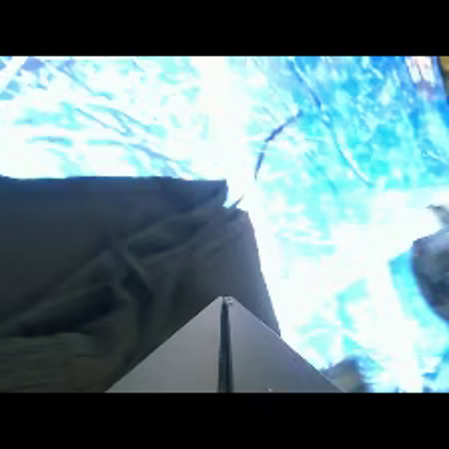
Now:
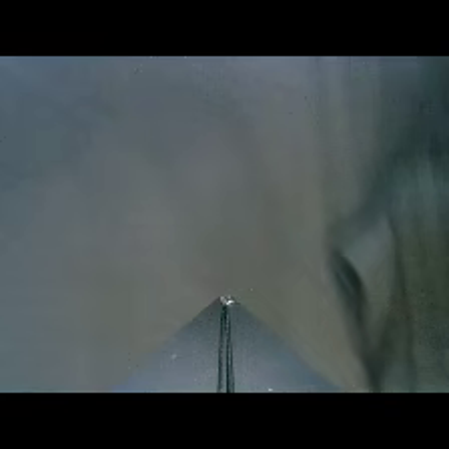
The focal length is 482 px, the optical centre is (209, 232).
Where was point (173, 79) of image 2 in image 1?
[189, 243]
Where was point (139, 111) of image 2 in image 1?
[167, 260]
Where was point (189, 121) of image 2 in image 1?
[196, 269]
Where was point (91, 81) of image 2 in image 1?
[142, 239]
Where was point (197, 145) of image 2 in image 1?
[199, 285]
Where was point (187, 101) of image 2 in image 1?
[196, 257]
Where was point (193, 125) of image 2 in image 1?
[198, 272]
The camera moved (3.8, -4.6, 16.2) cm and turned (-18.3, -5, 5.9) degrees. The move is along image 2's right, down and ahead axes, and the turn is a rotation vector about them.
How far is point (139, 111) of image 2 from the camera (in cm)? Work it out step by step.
Same point in image 1: (167, 260)
Lens distortion: small
Without the rotation = (167, 260) rotated by (18.3, 5, -5.9) degrees = (204, 106)
Disparity in x = 204 - 139 = 65 px
Pixels from centre = 204 - 209 = -5 px
Depth = (focal length × move right - pixels from centre × move ahead) / disparity = (482 × 3.8 - (-5) × 16.2) / 65 = (1831.6 - (-81)) / 65 = 1912.6 / 65 = 29.4 cm
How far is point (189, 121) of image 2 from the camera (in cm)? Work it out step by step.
Same point in image 1: (196, 269)
Lens distortion: small
Without the rotation = (196, 269) rotated by (18.3, 5, -5.9) degrees = (234, 112)
Disparity in x = 234 - 189 = 45 px
Pixels from centre = 234 - 209 = 25 px
Depth = (focal length × move right - pixels from centre × move ahead) / disparity = (482 × 3.8 - 25 × 16.2) / 45 = (1831.6 - 405) / 45 = 1426.6 / 45 = 31.7 cm
